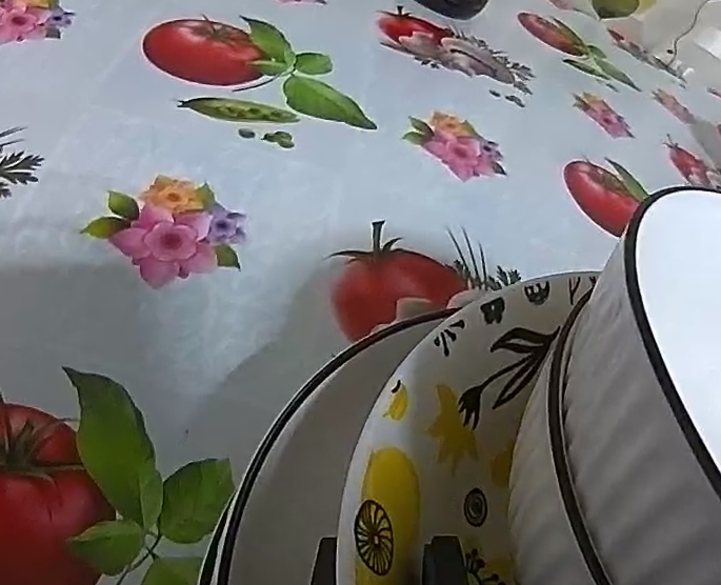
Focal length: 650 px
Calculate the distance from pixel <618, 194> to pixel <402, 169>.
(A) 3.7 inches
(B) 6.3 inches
(B) 6.3 inches
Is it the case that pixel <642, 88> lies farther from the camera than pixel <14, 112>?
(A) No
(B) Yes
(B) Yes
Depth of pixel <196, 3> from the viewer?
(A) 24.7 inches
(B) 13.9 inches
(B) 13.9 inches
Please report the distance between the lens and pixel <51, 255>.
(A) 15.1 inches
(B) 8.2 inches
(B) 8.2 inches
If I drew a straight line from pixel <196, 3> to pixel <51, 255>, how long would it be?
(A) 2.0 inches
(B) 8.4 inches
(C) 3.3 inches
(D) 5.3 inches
(B) 8.4 inches
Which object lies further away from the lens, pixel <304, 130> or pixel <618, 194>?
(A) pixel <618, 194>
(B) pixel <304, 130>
(A) pixel <618, 194>
